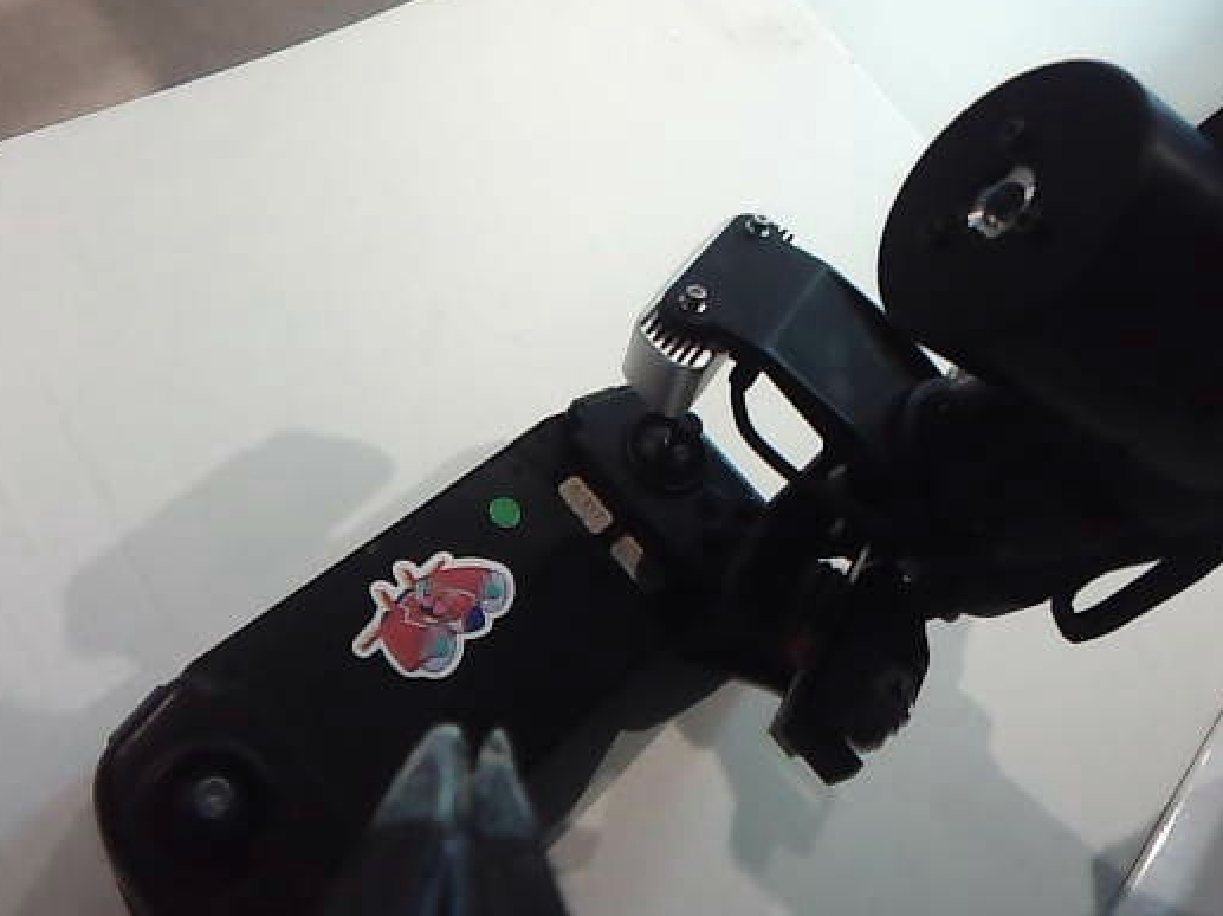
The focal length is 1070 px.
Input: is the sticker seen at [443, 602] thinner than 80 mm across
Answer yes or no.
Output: Yes.
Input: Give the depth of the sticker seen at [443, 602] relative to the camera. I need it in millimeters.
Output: Approximately 324 mm.
